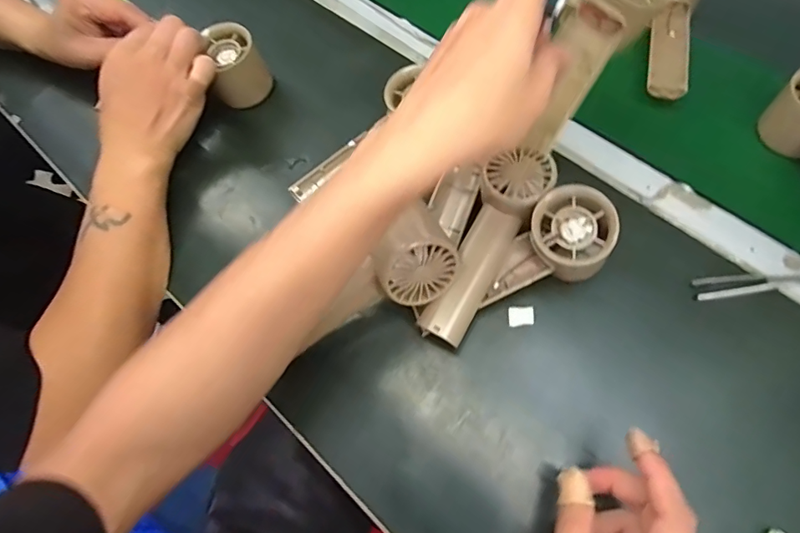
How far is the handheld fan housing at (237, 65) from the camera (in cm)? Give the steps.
Edge pixels: (212, 24), (255, 106)
Real span ≈ 8.8 cm
Span in pixels = √((255 − 212)² + (106 − 24)²) = 93 px
Focal length ≈ 480 px
Distance from the camera = focal length × real span ÷ span in pixels = 480 × 8.8 ÷ 93 = 45.4 cm
